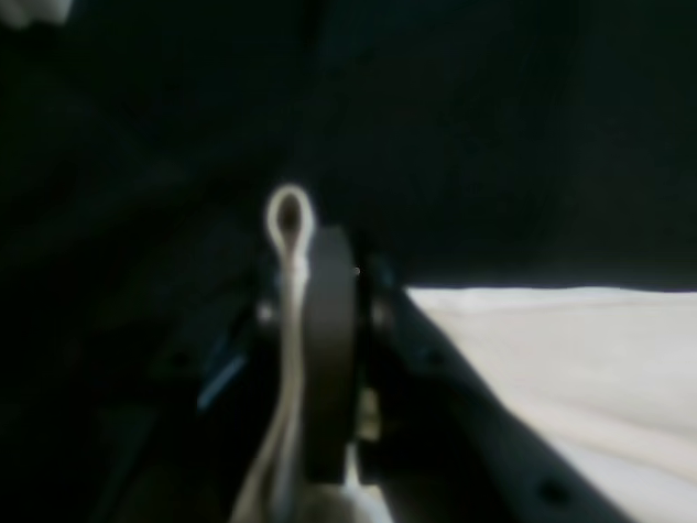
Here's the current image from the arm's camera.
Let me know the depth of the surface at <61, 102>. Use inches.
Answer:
7.6
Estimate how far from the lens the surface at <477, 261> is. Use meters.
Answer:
0.201
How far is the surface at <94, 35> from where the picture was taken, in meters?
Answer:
0.198
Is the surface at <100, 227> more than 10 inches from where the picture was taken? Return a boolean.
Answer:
False
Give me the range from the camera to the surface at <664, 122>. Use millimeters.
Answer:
226
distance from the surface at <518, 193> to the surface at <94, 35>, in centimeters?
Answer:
15.2
